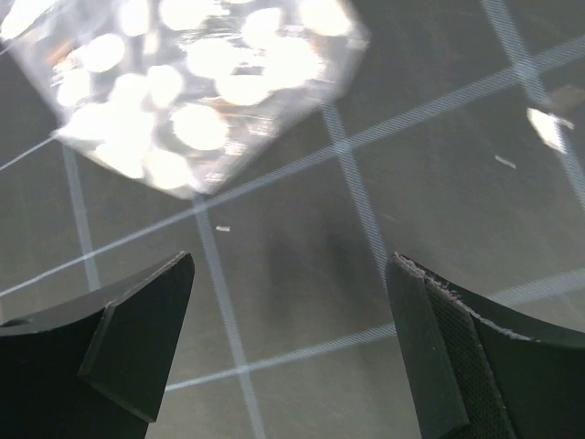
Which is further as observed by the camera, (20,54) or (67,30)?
(20,54)

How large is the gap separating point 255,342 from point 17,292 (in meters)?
0.216

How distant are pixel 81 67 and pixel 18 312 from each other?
0.206 meters

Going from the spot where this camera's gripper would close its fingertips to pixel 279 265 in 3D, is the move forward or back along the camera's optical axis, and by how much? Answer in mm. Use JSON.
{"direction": "forward", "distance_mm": 72}

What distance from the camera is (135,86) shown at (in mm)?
262

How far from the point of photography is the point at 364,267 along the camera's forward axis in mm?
205

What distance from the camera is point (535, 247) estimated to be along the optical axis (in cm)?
17.8

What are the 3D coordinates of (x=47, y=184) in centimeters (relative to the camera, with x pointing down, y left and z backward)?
(-2.9, 20.3, -29.3)

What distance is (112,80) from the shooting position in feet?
0.907

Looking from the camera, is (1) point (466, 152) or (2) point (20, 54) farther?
(2) point (20, 54)

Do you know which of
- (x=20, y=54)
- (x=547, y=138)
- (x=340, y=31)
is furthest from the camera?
(x=20, y=54)

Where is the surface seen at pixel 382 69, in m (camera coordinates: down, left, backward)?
(-0.089, -0.053, -0.212)

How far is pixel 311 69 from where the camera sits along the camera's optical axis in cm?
22.3

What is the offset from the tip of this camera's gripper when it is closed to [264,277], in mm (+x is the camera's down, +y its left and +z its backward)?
(19, 15, -74)

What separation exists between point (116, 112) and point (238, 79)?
0.091m

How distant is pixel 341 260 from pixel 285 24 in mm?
155

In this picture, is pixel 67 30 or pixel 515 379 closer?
pixel 515 379

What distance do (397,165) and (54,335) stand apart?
0.181 meters

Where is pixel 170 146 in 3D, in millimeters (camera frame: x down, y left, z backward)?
(-48, 83, -239)

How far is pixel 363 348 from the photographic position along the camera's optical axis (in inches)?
7.89

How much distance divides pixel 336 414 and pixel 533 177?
0.166 m

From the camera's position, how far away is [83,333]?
0.072 m

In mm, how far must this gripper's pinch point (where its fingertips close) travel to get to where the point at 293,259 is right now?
70

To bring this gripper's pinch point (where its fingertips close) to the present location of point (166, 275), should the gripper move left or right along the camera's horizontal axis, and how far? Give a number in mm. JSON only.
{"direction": "left", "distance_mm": 39}

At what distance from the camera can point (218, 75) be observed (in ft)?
0.772

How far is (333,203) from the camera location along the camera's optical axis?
21.4 cm

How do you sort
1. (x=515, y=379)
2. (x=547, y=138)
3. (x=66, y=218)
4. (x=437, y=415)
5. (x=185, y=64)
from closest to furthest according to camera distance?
(x=515, y=379)
(x=437, y=415)
(x=547, y=138)
(x=185, y=64)
(x=66, y=218)
